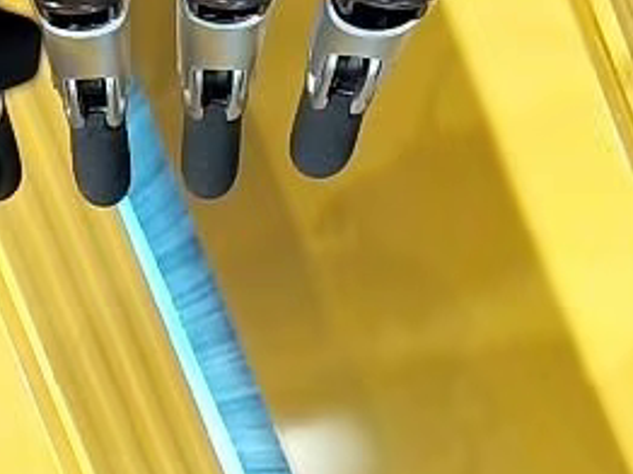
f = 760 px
### Say the depth of point <610, 3>. Give it in millimetres. Format: JSON
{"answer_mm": 406}

### How far is point <93, 13> from me, looking through this camera (millimetres)? Format: JSON
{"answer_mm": 127}

### How far from the camera would you say point <61, 10> is (millimetres)? Format: JSON
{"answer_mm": 125}

### Is the camera closer to point <204, 187> than to point <346, 221>? Format: JSON
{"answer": true}

### does the camera sit more than 300 mm from point <349, 180>
Format: JSON
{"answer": true}

